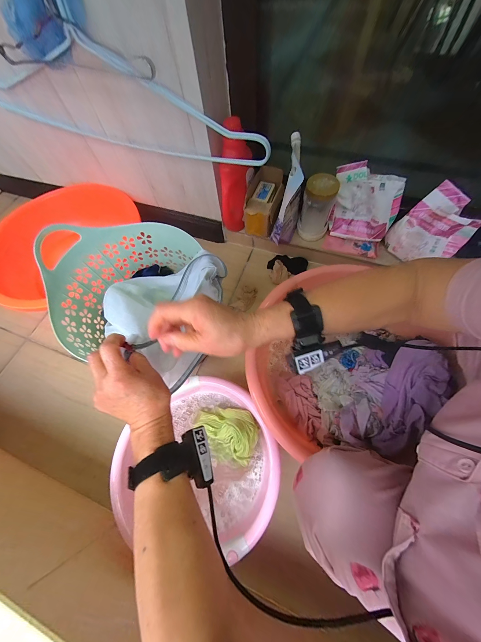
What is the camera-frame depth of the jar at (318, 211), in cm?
72.2
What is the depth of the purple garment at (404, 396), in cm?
49.1
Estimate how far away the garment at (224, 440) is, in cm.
50.9
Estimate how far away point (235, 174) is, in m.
0.635
